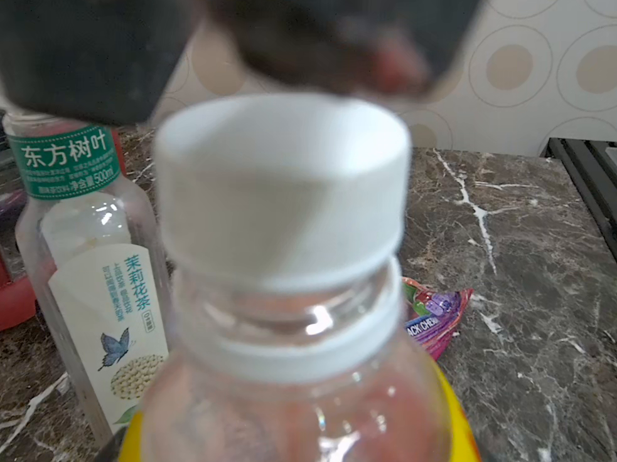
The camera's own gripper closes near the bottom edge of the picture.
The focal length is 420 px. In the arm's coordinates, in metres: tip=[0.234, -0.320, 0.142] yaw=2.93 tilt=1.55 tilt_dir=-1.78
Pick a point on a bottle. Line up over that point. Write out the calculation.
Bottle: at (89, 244)
Where the gripper would land: (292, 443)
Offset right in the image ≈ -0.091 m
Offset up in the image ≈ 0.097 m
Image right, in the arm's axes = (cos(yaw), sin(yaw)) = (cos(2.93), sin(2.93)) = (-0.978, 0.210)
Image up, in the arm's axes = (-sin(yaw), cos(yaw)) = (-0.210, -0.978)
Move = offset right × image right + offset up × image up = -0.091 × (-0.978, 0.210) + 0.097 × (-0.210, -0.978) = (0.069, -0.114) m
New position = tip + move = (0.234, -0.320) + (0.069, -0.114) = (0.303, -0.434) m
Length of the move = √(0.069² + (-0.114)²) = 0.133 m
Lined up before moving (within 0.02 m)? 0.133 ≥ 0.02, so no
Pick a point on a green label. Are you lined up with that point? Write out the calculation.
Green label: at (68, 163)
Where the gripper would land: (292, 443)
Offset right in the image ≈ -0.094 m
Offset up in the image ≈ 0.105 m
Image right, in the arm's axes = (cos(yaw), sin(yaw)) = (cos(2.93), sin(2.93)) = (-0.978, 0.210)
Image up, in the arm's axes = (-sin(yaw), cos(yaw)) = (-0.210, -0.978)
Move = offset right × image right + offset up × image up = -0.094 × (-0.978, 0.210) + 0.105 × (-0.210, -0.978) = (0.070, -0.122) m
New position = tip + move = (0.234, -0.320) + (0.070, -0.122) = (0.304, -0.442) m
Length of the move = √(0.070² + (-0.122)²) = 0.141 m
Lined up (within 0.02 m)? 0.141 ≥ 0.02, so no
